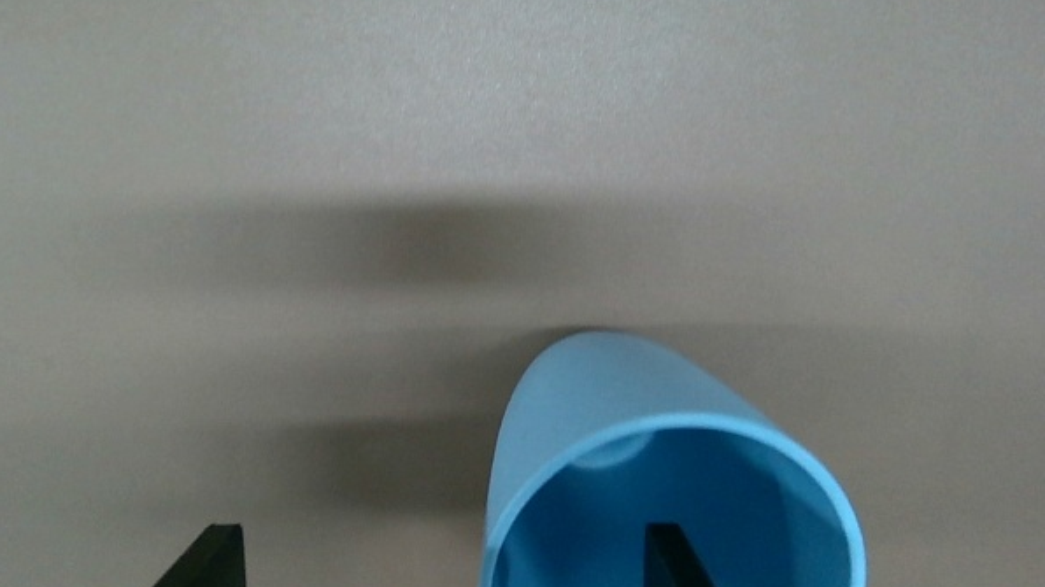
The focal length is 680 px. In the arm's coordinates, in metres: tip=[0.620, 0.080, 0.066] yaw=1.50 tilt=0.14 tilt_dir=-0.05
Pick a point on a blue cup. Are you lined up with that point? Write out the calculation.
Blue cup: pixel (767, 519)
Spot straight below the gripper: (459, 404)
Error right in the picture ≈ 0.086 m
Error up in the picture ≈ -0.009 m
Picture right, in the arm's axes = (cos(yaw), sin(yaw)) = (cos(1.50), sin(1.50)) = (0.071, 0.997)
Picture up, in the arm's axes = (-sin(yaw), cos(yaw)) = (-0.997, 0.071)
Move = error right × picture right + error up × picture up = 0.086 × (0.071, 0.997) + (-0.009) × (-0.997, 0.071) = (0.015, 0.085) m
Target = tip + move = (0.620, 0.080) + (0.015, 0.085) = (0.635, 0.165) m
Distance to move = √(0.015² + 0.085²) = 0.086 m
Lined up (within 0.02 m)? 0.086 ≥ 0.02, so no
